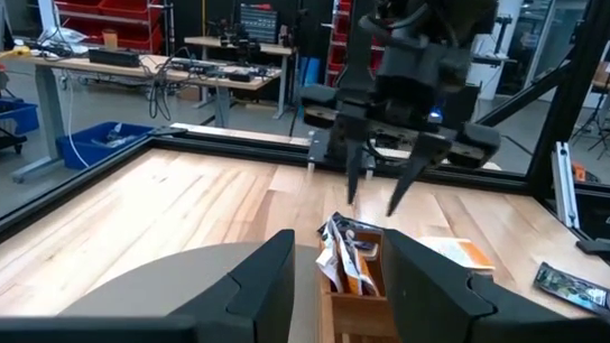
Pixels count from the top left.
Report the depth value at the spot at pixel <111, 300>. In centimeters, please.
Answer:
The depth is 31.8 centimeters.
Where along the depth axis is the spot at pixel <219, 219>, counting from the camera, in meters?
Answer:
The spot at pixel <219, 219> sits about 0.476 meters away.
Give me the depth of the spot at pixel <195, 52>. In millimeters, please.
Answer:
Looks like 3988 millimeters.
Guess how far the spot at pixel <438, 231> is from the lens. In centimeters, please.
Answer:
50.7 centimeters.
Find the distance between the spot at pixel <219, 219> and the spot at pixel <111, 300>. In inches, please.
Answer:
That's roughly 6.9 inches.
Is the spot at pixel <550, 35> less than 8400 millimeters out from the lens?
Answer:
yes
